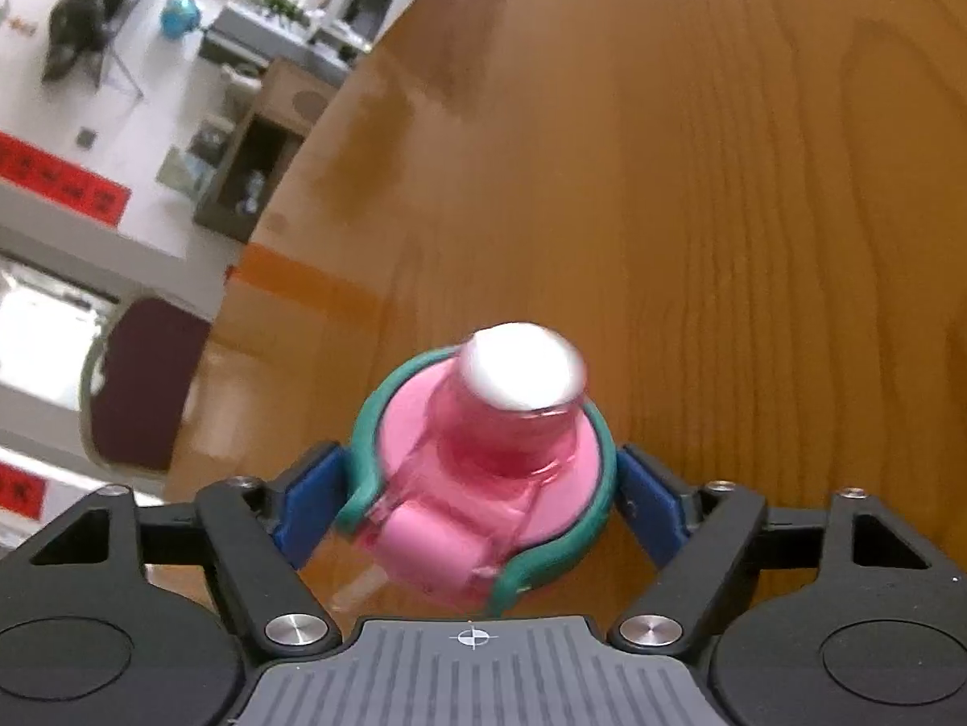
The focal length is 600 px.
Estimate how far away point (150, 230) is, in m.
2.658
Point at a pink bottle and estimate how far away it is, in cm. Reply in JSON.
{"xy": [487, 441], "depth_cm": 11.1}
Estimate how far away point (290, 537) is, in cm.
9.9
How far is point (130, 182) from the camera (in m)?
2.646
